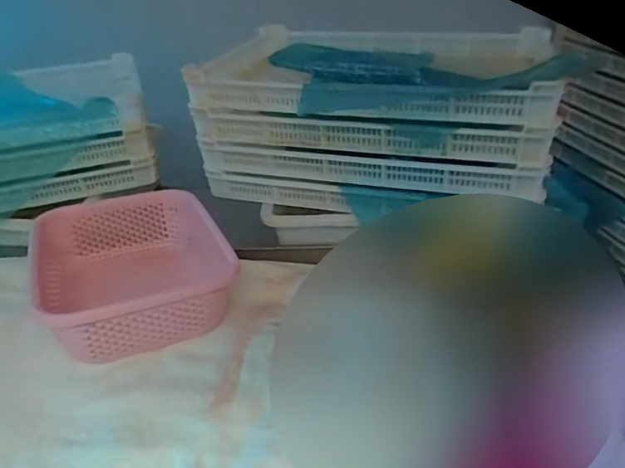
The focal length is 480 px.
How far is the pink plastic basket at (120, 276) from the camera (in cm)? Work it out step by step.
Opposite edges: (29, 276), (237, 276)
Physical size ≈ 31.2 cm
Apparent size = 237 - 29 = 208 px
Depth = focal length * physical size / apparent size = 480 * 31.2 / 208 = 72.0 cm
